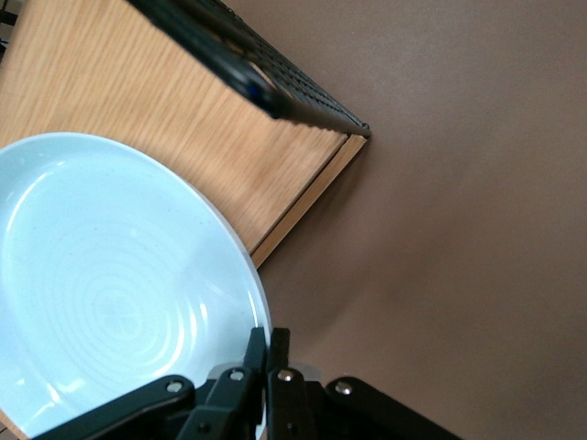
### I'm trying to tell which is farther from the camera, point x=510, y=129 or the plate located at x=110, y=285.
I'd go with point x=510, y=129.

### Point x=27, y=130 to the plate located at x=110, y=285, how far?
Just about 9.0 centimetres.

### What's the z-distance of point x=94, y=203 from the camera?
It's 17.5 centimetres away.

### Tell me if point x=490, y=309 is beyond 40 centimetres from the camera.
No

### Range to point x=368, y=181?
Around 30.0 centimetres.

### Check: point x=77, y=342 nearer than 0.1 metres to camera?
No

